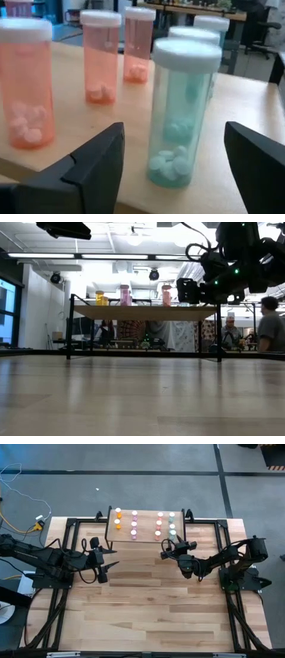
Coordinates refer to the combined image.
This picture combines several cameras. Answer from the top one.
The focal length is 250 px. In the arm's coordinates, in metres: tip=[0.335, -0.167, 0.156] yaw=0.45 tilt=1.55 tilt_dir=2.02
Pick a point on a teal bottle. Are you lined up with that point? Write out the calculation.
Teal bottle: pixel (177, 107)
Going straight down, the gripper lands at: (179, 130)
Offset right in the picture ~ -0.003 m
Offset up in the picture ~ -0.008 m, ignoring height (the point only appears above the landing spot because of the viewpoint)
Picture right, in the arm's axes = (cos(yaw), sin(yaw)) = (cos(0.45), sin(0.45)) = (0.900, 0.435)
Picture up, in the arm's axes = (-sin(yaw), cos(yaw)) = (-0.435, 0.900)
Move = offset right * picture right + offset up * picture up = -0.003 * (0.900, 0.435) + (-0.008) * (-0.435, 0.900) = (0.001, -0.009) m
Goal = tip + move = (0.335, -0.167) + (0.001, -0.009) = (0.336, -0.176) m
Length of the move = sqrt(0.001**2 + (-0.009)**2) = 0.009 m
Lined up (within 0.02 m)? 0.009 < 0.02, so yes
